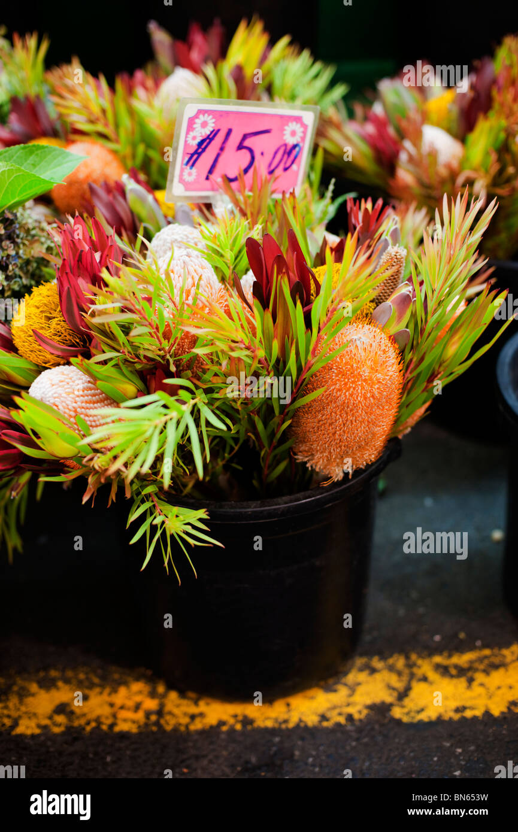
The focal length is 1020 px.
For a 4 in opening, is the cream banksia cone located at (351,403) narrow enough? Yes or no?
Yes.
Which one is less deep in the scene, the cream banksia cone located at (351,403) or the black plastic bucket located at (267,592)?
The cream banksia cone.
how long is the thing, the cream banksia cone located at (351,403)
5.1 in.
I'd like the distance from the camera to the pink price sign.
39.1 in.
